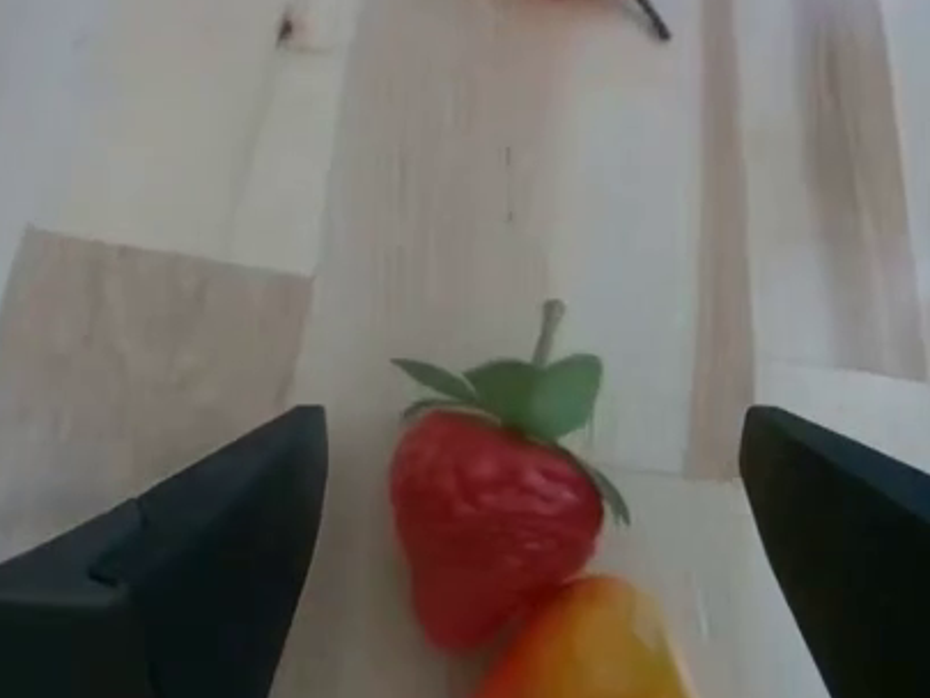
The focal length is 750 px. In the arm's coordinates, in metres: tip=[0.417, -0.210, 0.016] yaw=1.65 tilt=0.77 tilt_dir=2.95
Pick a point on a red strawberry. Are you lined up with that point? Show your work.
Red strawberry: at (487, 508)
Going straight down, the gripper lands at: (548, 440)
Offset right in the image ≈ -0.011 m
Offset up in the image ≈ -0.010 m
Image right, in the arm's axes = (cos(yaw), sin(yaw)) = (cos(1.65), sin(1.65)) = (-0.079, 0.997)
Image up, in the arm's axes = (-sin(yaw), cos(yaw)) = (-0.997, -0.079)
Move = offset right · image right + offset up · image up = -0.011 · (-0.079, 0.997) + (-0.010) · (-0.997, -0.079) = (0.011, -0.010) m
Target = tip + move = (0.417, -0.210) + (0.011, -0.010) = (0.428, -0.220) m
Length of the move = √(0.011² + (-0.010)²) = 0.015 m
Lined up (within 0.02 m)? 0.015 < 0.02, so yes
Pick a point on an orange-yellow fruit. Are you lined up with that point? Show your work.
Orange-yellow fruit: at (589, 650)
Going straight down, the gripper lands at: (548, 440)
Offset right in the image ≈ 0.003 m
Offset up in the image ≈ -0.028 m
Image right, in the arm's axes = (cos(yaw), sin(yaw)) = (cos(1.65), sin(1.65)) = (-0.079, 0.997)
Image up, in the arm's axes = (-sin(yaw), cos(yaw)) = (-0.997, -0.079)
Move = offset right · image right + offset up · image up = 0.003 · (-0.079, 0.997) + (-0.028) · (-0.997, -0.079) = (0.028, 0.005) m
Target = tip + move = (0.417, -0.210) + (0.028, 0.005) = (0.445, -0.205) m
Length of the move = √(0.028² + 0.005²) = 0.028 m
Lined up (within 0.02 m)? 0.028 ≥ 0.02, so no
